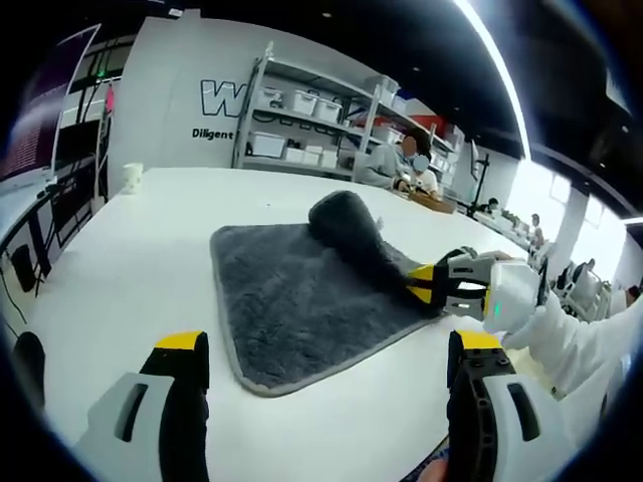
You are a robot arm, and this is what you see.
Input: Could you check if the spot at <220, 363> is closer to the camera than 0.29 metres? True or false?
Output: True
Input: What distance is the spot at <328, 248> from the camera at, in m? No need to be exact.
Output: 0.39 metres
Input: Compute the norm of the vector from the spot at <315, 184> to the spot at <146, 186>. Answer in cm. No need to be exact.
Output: 75 centimetres
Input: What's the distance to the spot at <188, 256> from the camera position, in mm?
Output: 271 millimetres
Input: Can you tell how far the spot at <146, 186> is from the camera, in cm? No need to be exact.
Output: 50 centimetres
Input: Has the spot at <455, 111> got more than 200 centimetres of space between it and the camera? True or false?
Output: True
